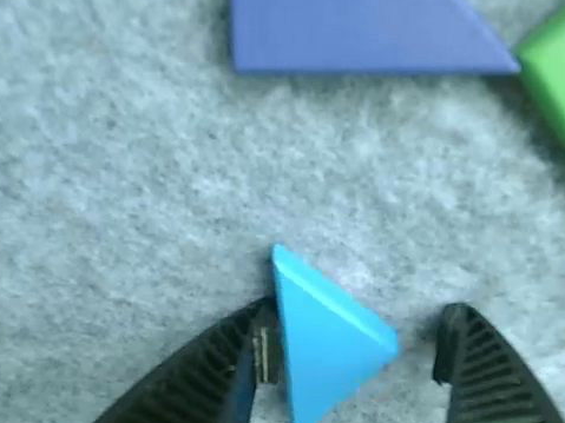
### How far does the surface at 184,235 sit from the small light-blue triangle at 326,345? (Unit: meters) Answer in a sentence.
As the crow flies, the small light-blue triangle at 326,345 to the surface at 184,235 is 0.036 meters.

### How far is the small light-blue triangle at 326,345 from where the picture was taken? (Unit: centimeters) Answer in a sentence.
Along the camera's viewing axis, the small light-blue triangle at 326,345 is 10.7 centimeters out.

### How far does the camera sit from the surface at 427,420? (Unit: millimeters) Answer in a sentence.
The z-distance from the camera to the surface at 427,420 is 125 millimeters.

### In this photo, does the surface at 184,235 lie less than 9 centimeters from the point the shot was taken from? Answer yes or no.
no

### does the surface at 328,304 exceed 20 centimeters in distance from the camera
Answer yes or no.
no

